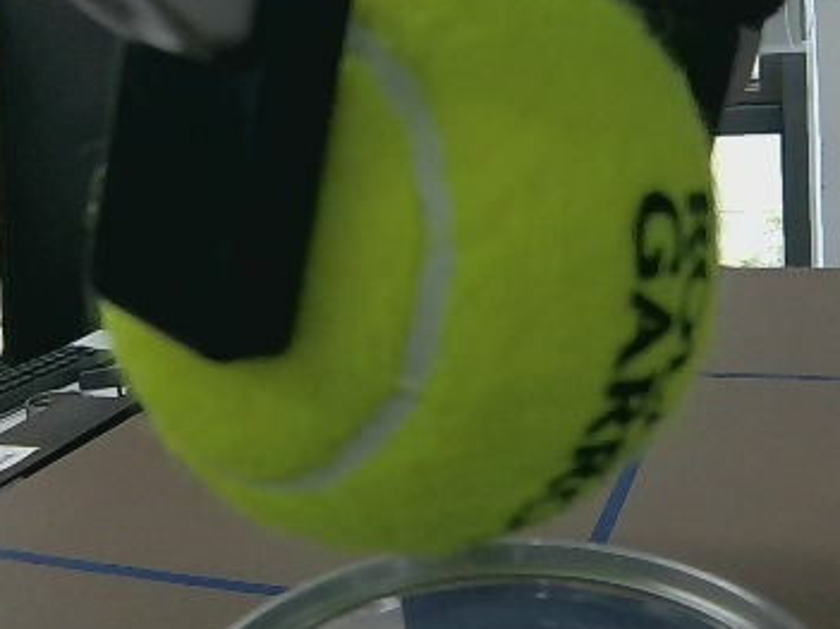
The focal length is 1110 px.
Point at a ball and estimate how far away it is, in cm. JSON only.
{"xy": [510, 295], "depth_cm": 9.9}
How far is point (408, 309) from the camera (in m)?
0.098
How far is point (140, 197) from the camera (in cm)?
9.9
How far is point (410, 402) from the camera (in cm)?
10.0
